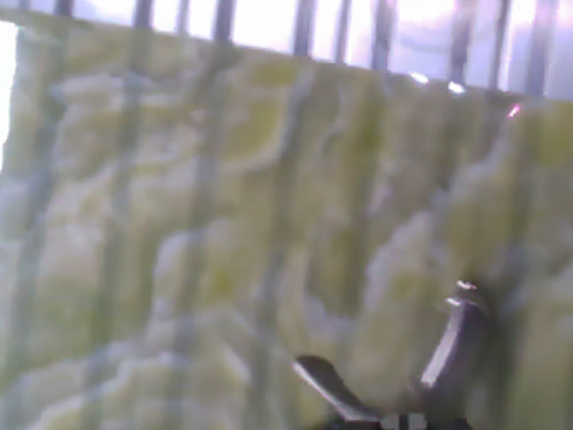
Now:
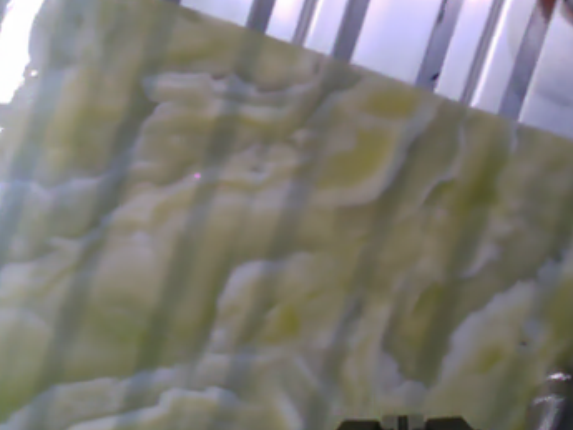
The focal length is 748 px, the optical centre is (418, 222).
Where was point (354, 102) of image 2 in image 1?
[241, 77]
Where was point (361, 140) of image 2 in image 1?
[254, 110]
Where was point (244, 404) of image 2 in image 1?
[195, 363]
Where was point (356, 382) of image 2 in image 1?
[291, 327]
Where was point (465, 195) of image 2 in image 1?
[355, 143]
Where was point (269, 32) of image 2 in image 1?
[154, 28]
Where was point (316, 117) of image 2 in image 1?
[211, 96]
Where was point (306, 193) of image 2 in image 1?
[214, 165]
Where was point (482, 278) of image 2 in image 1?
[382, 214]
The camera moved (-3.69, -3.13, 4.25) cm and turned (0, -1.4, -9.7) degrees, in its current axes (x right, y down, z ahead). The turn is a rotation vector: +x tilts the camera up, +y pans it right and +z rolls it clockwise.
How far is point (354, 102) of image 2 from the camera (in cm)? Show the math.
In image 1: (241, 77)
Lens distortion: small
Corrected for the turn = (241, 77) rotated by (0, 1.4, 9.7) degrees = (287, 52)
Shift in x = 287 - 354 = -67 px
Pixels from centre = 287 - 418 = -131 px
Depth = (focal length × move right - pixels from centre × move ahead) / shift = (748 × (-3.69) - (-131) × 4.25) / (-67) = (-2760.12 - (-556.75)) / (-67) = -2203.37 / (-67) = 32.9 cm
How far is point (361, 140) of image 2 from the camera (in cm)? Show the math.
In image 1: (254, 110)
Lens distortion: small
Corrected for the turn = (254, 110) rotated by (0, 1.4, 9.7) degrees = (294, 86)
Shift in x = 294 - 361 = -67 px
Pixels from centre = 294 - 418 = -124 px
Depth = (focal length × move right - pixels from centre × move ahead) / shift = (748 × (-3.69) - (-124) × 4.25) / (-67) = (-2760.12 - (-527)) / (-67) = -2233.12 / (-67) = 33.3 cm
